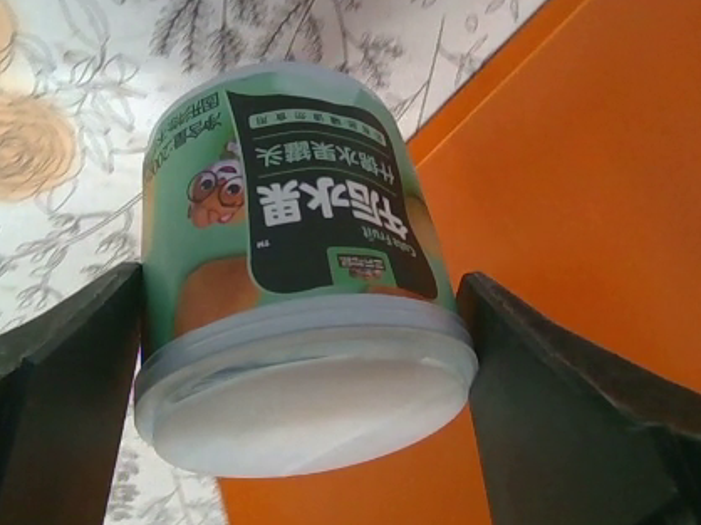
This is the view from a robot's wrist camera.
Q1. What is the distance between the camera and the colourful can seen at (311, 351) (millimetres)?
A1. 109mm

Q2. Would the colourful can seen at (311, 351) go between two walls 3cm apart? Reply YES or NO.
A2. NO

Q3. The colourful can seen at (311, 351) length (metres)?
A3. 0.094m

